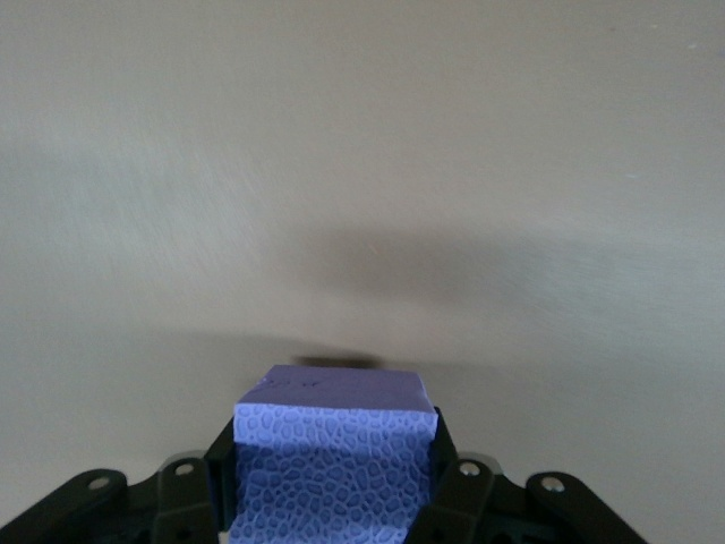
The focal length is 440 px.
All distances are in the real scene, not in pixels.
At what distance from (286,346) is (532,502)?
128mm

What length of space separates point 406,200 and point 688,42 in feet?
0.486

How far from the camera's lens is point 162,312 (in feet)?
0.642

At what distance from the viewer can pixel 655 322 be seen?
21.0cm

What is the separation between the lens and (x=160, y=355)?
0.197 metres

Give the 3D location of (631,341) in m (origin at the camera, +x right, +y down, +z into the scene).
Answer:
(0.128, 0.031, 0.210)

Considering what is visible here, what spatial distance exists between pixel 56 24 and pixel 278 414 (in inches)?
7.41

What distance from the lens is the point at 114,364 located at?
19.7cm

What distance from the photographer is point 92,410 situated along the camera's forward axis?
19.8cm

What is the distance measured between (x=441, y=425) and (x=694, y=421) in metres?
0.164

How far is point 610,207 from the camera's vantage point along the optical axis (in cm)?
20.4

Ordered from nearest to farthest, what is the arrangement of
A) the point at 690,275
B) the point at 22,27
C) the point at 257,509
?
the point at 257,509 < the point at 22,27 < the point at 690,275

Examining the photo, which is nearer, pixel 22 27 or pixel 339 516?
pixel 339 516

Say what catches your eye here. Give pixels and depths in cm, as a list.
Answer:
- purple block [335,455]: 12.7 cm

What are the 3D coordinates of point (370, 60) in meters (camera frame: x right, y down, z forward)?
(0.002, -0.095, 0.192)

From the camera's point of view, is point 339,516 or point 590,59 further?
point 590,59

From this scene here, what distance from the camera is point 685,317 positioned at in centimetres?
21.1

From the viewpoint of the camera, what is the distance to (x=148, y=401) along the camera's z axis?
0.652 feet
